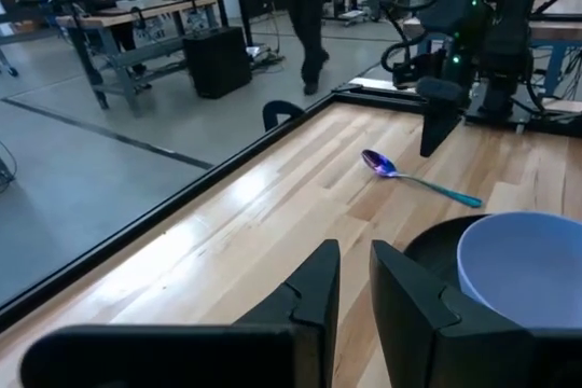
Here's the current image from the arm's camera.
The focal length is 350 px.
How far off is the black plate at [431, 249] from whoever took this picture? I'd say 40.4 centimetres.
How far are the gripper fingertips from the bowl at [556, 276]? 32.1 centimetres, roughly.
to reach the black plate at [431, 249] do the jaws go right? yes
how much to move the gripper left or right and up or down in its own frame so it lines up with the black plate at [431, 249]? It's 10.9 centimetres to the right and 14.0 centimetres down in the gripper's frame.
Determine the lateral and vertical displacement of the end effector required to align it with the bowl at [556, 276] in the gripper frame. To line the gripper up with the bowl at [556, 276] in its own frame, it should move 21.4 centimetres to the right and 13.4 centimetres down.
